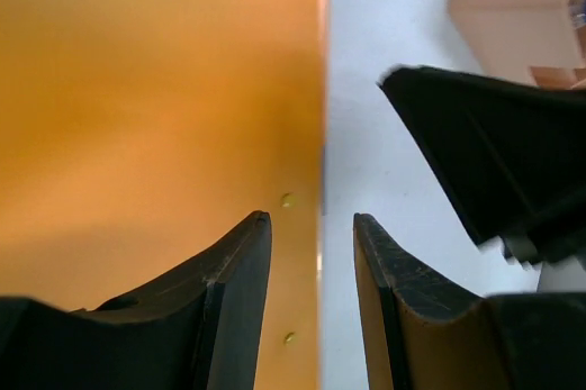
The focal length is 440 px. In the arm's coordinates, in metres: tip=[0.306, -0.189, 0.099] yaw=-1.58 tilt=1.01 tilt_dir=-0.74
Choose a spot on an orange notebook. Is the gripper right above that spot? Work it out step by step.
Orange notebook: pixel (146, 93)
Where the gripper would land: (193, 185)
Gap right in the image ≈ -0.019 m
Gap up in the image ≈ 0.042 m
Image right, in the arm's axes = (cos(yaw), sin(yaw)) = (cos(-1.58), sin(-1.58)) = (-0.009, -1.000)
Image up, in the arm's axes = (-sin(yaw), cos(yaw)) = (1.000, -0.009)
Move = gap right × image right + gap up × image up = -0.019 × (-0.009, -1.000) + 0.042 × (1.000, -0.009) = (0.042, 0.019) m
New position = tip + move = (0.306, -0.189) + (0.042, 0.019) = (0.348, -0.170) m
Length of the move = √(0.042² + 0.019²) = 0.046 m
Lined up (within 0.02 m)? 0.046 ≥ 0.02, so no
